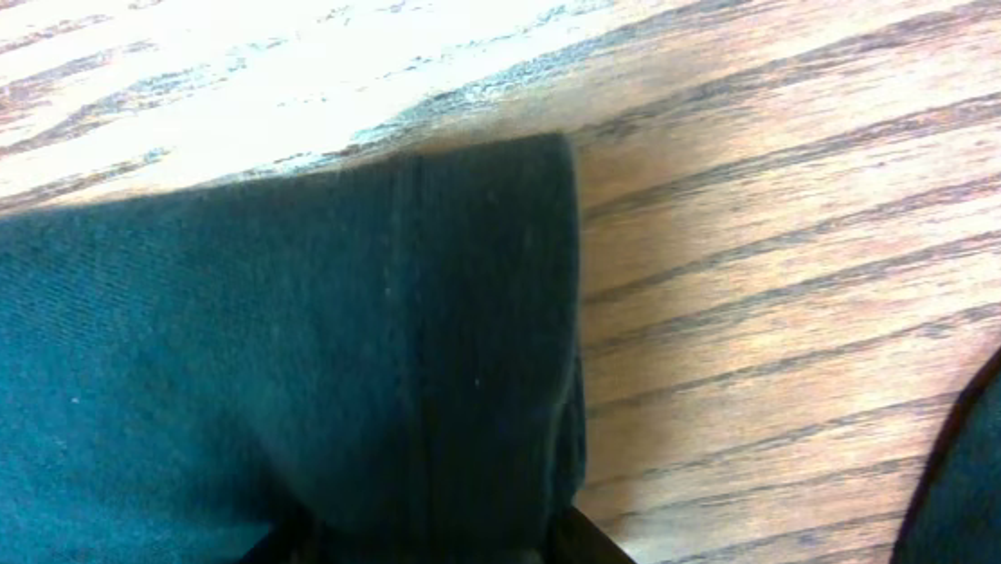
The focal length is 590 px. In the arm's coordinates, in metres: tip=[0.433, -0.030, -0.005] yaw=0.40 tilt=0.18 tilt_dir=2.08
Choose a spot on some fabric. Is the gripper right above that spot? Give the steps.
Fabric: at (175, 368)
Where the gripper would land: (434, 536)
Offset right in the picture: about -0.039 m
Offset up in the picture: about 0.028 m
Picture right, in the arm's axes = (cos(yaw), sin(yaw)) = (cos(0.40), sin(0.40)) = (0.921, 0.389)
Picture up, in the arm's axes = (-sin(yaw), cos(yaw)) = (-0.389, 0.921)
Move = offset right * picture right + offset up * picture up = -0.039 * (0.921, 0.389) + 0.028 * (-0.389, 0.921) = (-0.047, 0.011) m
New position = tip + move = (0.433, -0.030) + (-0.047, 0.011) = (0.386, -0.019) m
Distance to move = sqrt((-0.047)^2 + 0.011^2) = 0.048 m
Lined up (within 0.02 m)? 0.048 >= 0.02, so no
